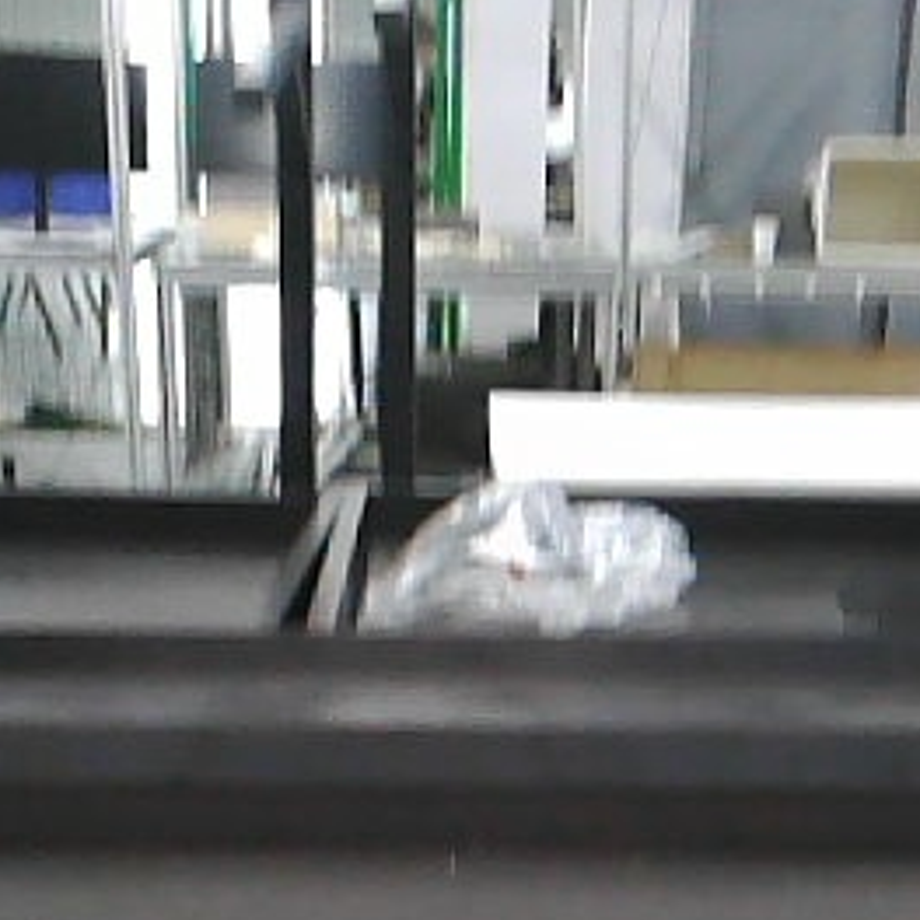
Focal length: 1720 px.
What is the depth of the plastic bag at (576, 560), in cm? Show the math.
True size: about 28.7 cm
Edges: (399, 554), (693, 565)
Size in the image = sqrt((693 - 399)^2 + (565 - 554)^2) = 294 px
Distance = focal length * true size / size in the image = 1720 * 28.7 / 294 = 167.9 cm
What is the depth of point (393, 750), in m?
0.910
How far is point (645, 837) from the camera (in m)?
0.935
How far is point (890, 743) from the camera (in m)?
0.913
